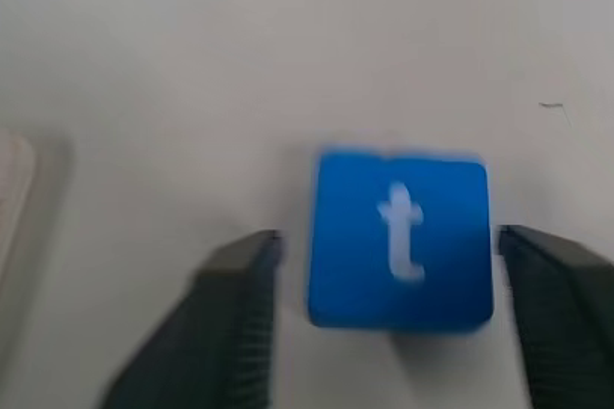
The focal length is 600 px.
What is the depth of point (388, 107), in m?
0.140
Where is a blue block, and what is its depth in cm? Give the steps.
Location: (402, 249)
Opposite edges: (313, 237), (491, 247)
Span in the image = √((491 - 313)² + (247 - 237)²) = 178 px
Physical span ≈ 3.3 cm
Distance = focal length · physical span / span in the image = 600 · 3.3 / 178 = 11.1 cm
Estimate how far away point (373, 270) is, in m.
0.109
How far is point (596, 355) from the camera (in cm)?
6.8
